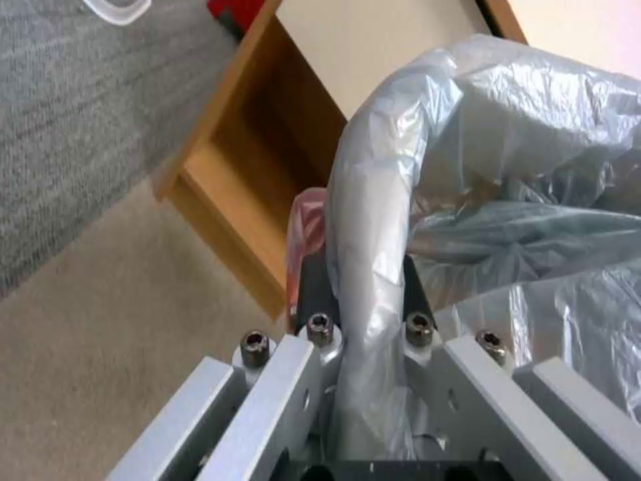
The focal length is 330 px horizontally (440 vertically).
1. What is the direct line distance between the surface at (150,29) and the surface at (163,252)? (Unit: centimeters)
36.1
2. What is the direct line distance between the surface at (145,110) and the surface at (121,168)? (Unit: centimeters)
11.0
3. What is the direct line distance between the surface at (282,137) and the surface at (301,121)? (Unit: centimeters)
5.3
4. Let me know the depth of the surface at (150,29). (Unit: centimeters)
60.6
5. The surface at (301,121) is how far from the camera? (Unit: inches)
27.1
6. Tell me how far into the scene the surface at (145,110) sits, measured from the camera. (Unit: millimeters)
523
